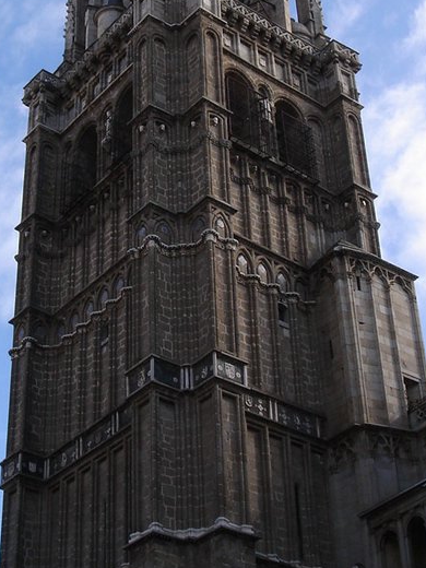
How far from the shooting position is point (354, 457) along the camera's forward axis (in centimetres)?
4008

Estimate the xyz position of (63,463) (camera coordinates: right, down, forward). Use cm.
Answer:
(-528, 634, 4260)

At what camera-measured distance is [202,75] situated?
45.9 meters

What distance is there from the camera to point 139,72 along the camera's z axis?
47209mm

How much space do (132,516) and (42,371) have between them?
10.2m

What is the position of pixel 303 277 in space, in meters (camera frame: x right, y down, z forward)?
(3.39, -0.23, 45.20)

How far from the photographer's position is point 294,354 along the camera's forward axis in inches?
1685

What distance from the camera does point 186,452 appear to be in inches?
1471

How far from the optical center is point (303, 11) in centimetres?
5755

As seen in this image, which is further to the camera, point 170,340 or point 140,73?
point 140,73

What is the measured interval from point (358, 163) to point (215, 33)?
26.7 feet

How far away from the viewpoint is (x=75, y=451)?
42.2m

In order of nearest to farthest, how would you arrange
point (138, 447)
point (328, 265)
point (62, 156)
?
point (138, 447)
point (328, 265)
point (62, 156)

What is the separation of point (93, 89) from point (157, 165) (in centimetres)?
1012

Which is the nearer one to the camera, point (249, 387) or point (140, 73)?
point (249, 387)

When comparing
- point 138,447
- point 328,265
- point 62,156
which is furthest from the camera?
point 62,156

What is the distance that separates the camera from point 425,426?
4061cm

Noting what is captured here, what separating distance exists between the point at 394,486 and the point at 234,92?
18.6 metres

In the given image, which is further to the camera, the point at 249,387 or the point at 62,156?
the point at 62,156

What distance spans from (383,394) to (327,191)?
34.4ft

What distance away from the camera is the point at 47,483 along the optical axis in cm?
4294

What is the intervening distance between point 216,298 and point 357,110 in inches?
615

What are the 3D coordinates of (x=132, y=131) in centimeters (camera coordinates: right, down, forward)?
(-314, -596, 4647)
